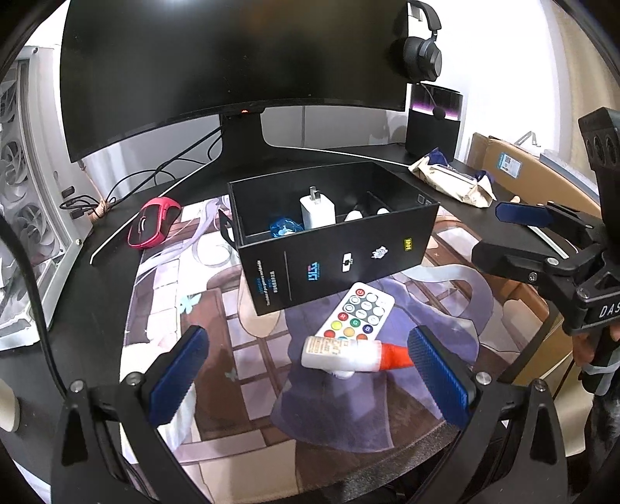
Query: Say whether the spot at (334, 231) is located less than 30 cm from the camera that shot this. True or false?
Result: True
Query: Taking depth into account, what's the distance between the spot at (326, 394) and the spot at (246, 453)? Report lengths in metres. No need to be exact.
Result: Close to 0.07 m.
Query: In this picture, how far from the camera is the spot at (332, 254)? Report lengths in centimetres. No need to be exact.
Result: The spot at (332, 254) sits about 18 cm away.
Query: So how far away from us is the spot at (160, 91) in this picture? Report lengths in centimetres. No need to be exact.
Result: Close to 22 cm.
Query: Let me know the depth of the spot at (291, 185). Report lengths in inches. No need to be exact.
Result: That's 10 in.
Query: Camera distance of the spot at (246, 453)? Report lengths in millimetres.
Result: Approximately 107 mm.
